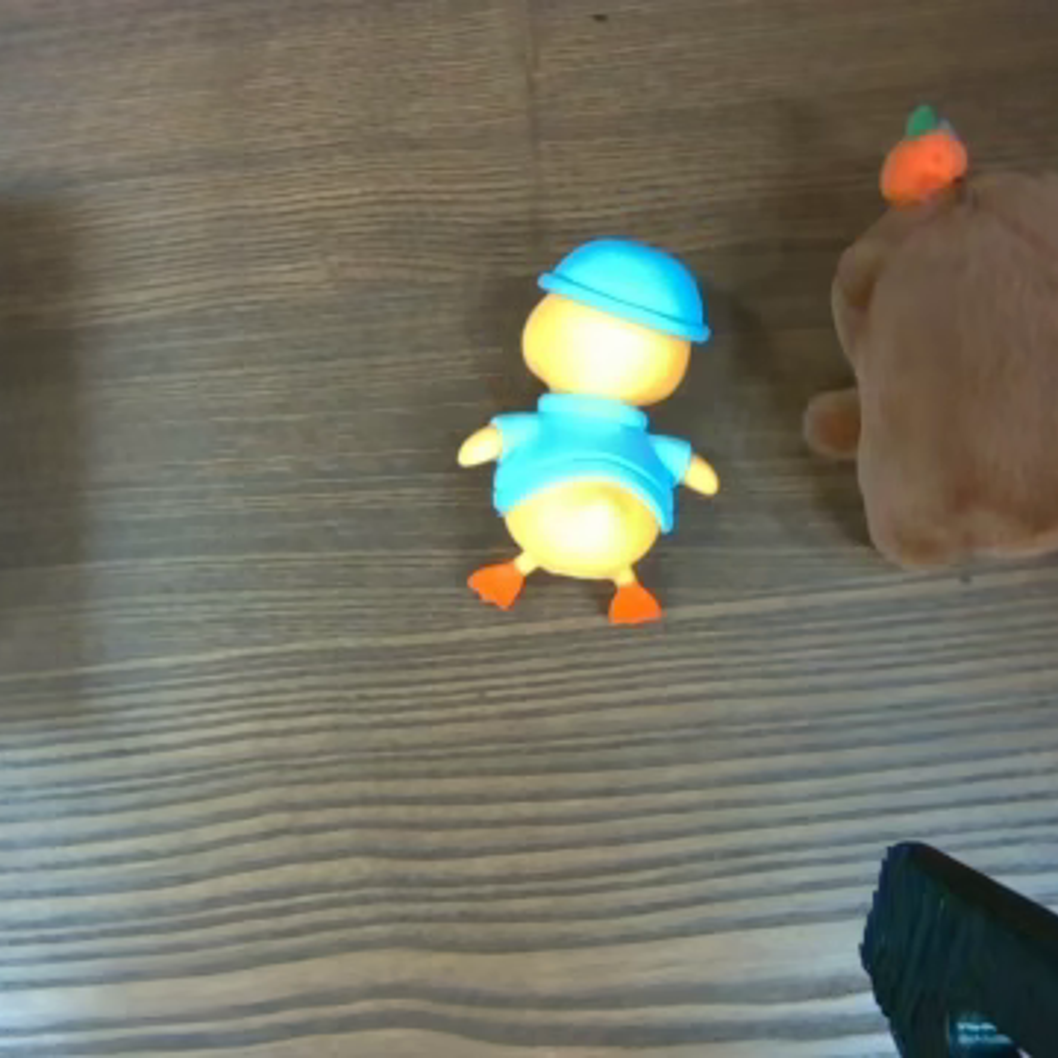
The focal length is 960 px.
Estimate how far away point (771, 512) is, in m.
0.318
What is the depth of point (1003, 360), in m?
0.243
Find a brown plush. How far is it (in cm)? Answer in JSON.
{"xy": [1030, 424], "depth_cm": 24.2}
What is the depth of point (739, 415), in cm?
32.1
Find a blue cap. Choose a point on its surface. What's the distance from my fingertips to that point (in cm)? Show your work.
Where the fingertips would meet: at (421, 876), depth ≈ 9.5 cm
Blue cap: at (618, 274), depth ≈ 27.8 cm
Forward = object depth − fingertip depth = 27.8 − 9.5 = 18.3 cm
Right of the fingertips ≈ 5.7 cm
Down from the fingertips ≈ -10.8 cm
Total distance = √(forward² + right² + down²) = √(18.3² + 5.7² + (-10.8)²) = 22.0 cm
